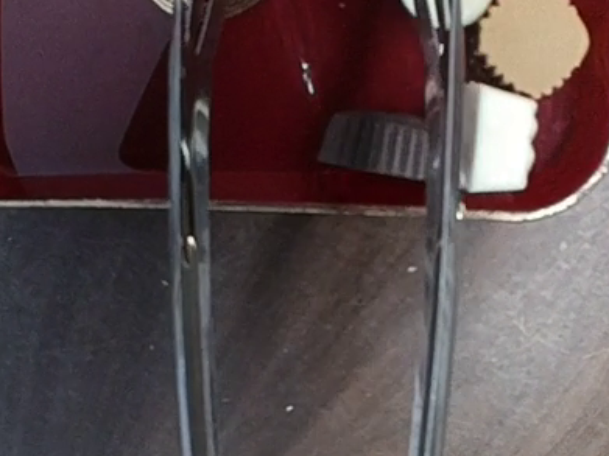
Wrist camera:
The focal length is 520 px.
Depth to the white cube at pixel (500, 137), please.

Approx. 121 millimetres

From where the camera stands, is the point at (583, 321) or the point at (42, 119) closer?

The point at (583, 321)

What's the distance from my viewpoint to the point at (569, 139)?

Approx. 131 millimetres

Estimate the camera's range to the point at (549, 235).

Approx. 147 millimetres

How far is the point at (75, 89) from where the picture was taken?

Approx. 176 millimetres

